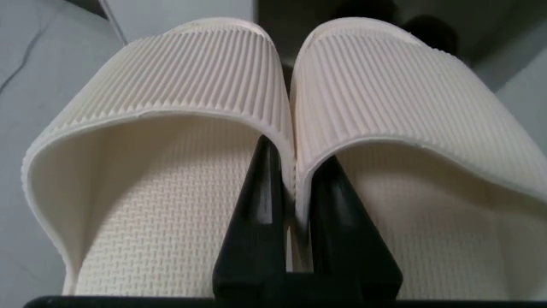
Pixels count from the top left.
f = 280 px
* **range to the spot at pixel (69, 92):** 0.87 m
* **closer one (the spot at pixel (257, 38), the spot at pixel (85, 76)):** the spot at pixel (257, 38)
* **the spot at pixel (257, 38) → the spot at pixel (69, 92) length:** 0.92 m
